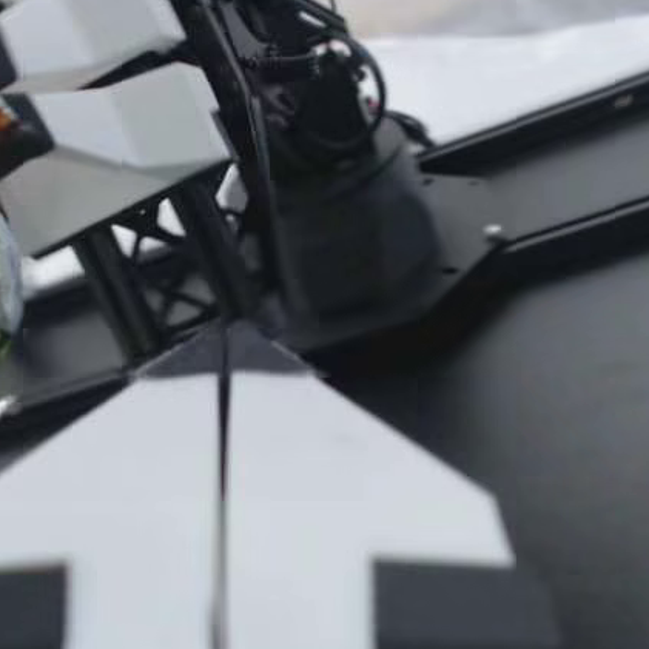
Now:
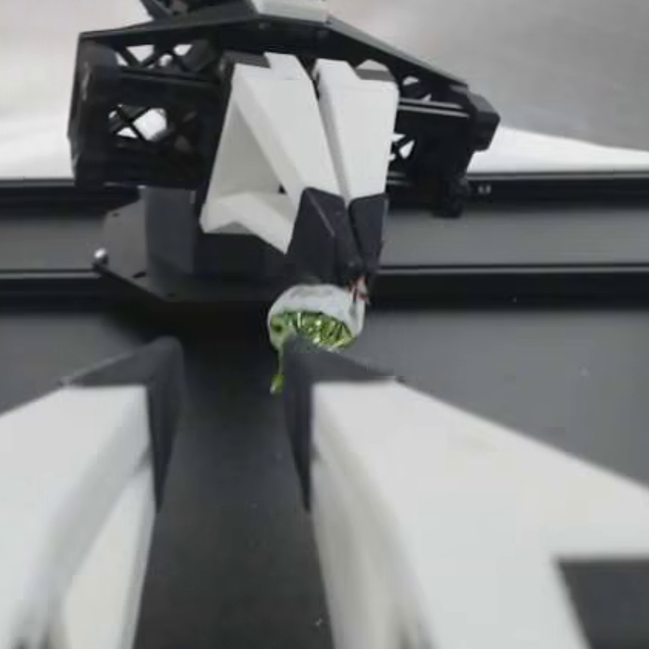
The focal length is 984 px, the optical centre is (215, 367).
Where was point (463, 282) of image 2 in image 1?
[626, 225]
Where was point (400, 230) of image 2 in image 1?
[540, 181]
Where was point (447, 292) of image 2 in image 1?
[611, 241]
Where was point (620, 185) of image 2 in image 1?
out of view
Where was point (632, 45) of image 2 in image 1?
out of view
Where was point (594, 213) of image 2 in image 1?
out of view
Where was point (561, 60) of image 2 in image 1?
out of view
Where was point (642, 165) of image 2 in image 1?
out of view
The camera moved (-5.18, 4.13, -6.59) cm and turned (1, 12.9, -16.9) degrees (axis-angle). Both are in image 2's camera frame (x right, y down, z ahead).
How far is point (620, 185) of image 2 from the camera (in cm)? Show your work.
In image 1: out of view, so can't triangulate
Estimated depth ≈ 84.0 cm
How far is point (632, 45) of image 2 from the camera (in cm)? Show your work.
In image 1: out of view, so can't triangulate
Estimated depth ≈ 87.6 cm
